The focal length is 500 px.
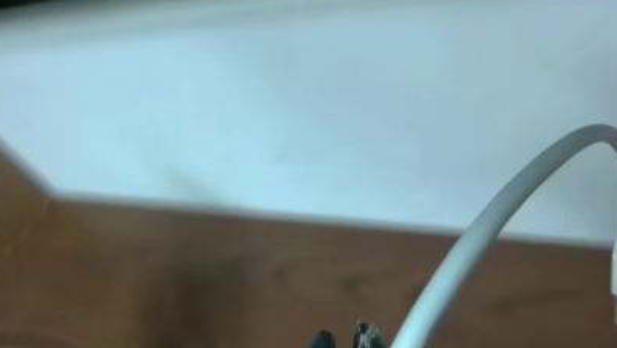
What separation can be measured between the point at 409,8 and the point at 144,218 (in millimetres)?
664

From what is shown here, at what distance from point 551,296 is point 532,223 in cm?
9.0

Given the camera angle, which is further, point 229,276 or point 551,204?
point 229,276

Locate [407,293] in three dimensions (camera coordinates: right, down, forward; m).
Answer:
(0.131, 0.157, 0.650)

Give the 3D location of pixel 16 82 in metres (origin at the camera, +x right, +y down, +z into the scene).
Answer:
(-0.446, -0.139, 0.791)

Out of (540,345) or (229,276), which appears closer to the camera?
(540,345)

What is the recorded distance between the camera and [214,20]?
54.6 centimetres

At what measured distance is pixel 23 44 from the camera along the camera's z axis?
70.9 cm

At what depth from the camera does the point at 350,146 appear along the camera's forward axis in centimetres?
62.1

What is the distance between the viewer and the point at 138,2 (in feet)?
1.98

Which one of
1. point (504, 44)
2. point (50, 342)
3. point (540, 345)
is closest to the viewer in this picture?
point (504, 44)

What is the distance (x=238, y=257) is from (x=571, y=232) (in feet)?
1.57

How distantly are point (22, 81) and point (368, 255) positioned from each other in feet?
1.91

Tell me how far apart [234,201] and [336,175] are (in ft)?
0.74

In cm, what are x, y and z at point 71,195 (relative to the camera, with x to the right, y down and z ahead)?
(-48.9, 4.6, 106.1)

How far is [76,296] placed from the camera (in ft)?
2.83

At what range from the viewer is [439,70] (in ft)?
1.60

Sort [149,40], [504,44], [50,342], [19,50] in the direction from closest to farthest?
[504,44] < [149,40] < [19,50] < [50,342]

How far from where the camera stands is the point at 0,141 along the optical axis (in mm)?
977

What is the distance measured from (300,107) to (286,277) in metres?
0.27

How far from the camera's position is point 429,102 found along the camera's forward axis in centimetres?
52.3

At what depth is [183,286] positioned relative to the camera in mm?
793
